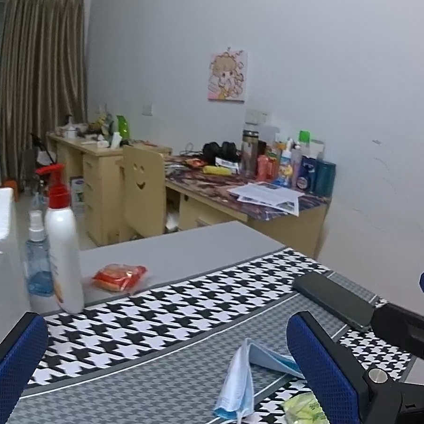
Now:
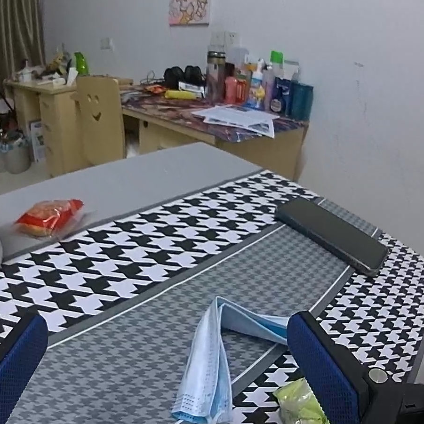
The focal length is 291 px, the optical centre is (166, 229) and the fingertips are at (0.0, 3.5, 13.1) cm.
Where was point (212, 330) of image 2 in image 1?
[242, 358]
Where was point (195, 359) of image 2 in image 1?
[231, 377]
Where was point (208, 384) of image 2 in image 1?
[239, 391]
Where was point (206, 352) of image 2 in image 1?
[238, 371]
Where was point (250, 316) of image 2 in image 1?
[269, 353]
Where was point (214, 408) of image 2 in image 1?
[242, 406]
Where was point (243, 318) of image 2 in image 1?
[264, 354]
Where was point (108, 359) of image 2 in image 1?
[170, 378]
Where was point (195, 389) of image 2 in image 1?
[230, 395]
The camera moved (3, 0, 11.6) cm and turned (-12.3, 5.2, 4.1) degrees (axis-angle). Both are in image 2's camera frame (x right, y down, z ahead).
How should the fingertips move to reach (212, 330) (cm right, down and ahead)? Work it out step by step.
Same point in image 1: (242, 358)
Lens distortion: too large to triangulate
Depth ≈ 18.7 cm
Right of the camera ≈ 3.1 cm
Down from the camera ≈ 6.8 cm
Offset = (right, down, depth) - fingertips = (3.1, 6.8, 18.7) - (0.0, 3.5, 13.1) = (3.1, 3.3, 5.6) cm
Between the fingers? no
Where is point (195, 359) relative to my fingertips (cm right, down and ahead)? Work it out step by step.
Same point in image 1: (231, 377)
Lens distortion: too large to triangulate
Depth ≈ 17.9 cm
Right of the camera ≈ 1.9 cm
Down from the camera ≈ 8.7 cm
Offset = (right, down, depth) - fingertips = (1.9, 8.7, 17.9) - (0.0, 3.5, 13.1) = (1.9, 5.2, 4.8) cm
Between the fingers? no
